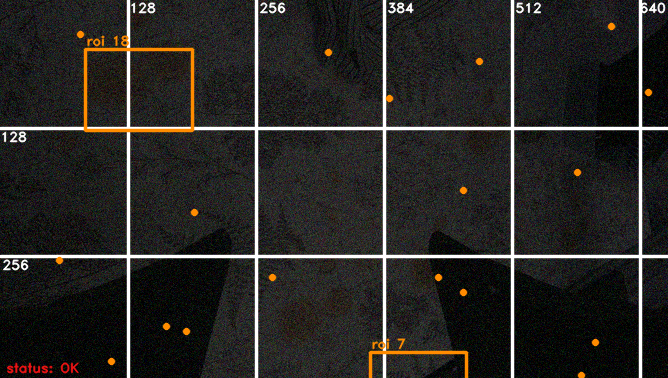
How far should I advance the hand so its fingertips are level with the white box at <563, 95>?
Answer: 0.253 meters.
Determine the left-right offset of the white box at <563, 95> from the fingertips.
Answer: Right by 0.264 meters.
